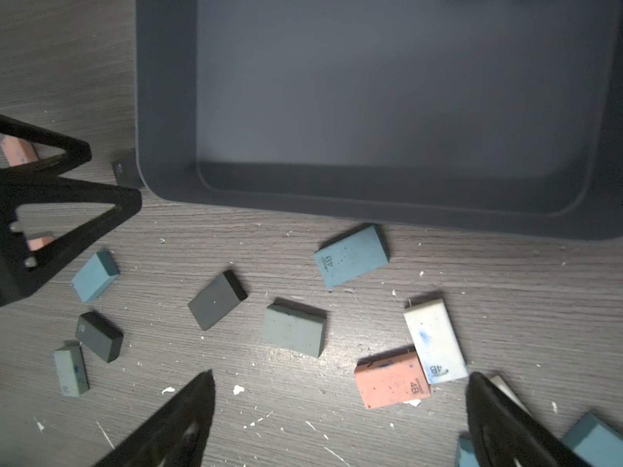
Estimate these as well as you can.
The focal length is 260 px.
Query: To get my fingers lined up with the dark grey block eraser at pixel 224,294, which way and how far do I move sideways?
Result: left by 9.5 centimeters
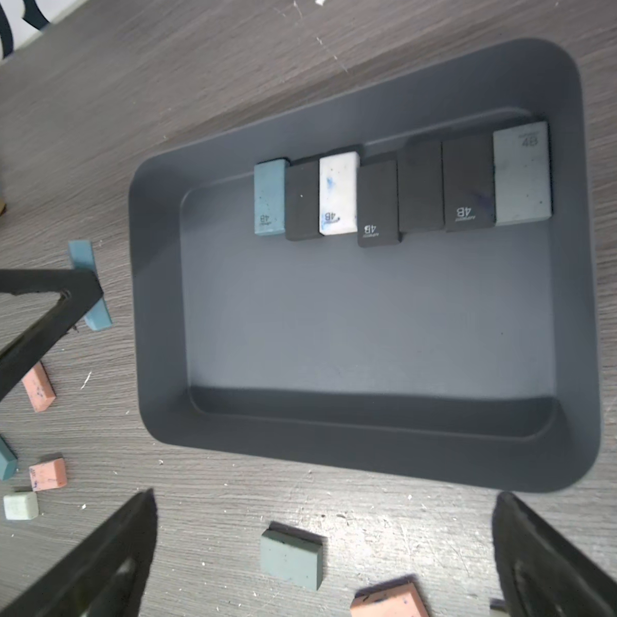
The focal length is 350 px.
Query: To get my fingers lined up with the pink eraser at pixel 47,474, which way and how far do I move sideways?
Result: left by 28.8 centimeters
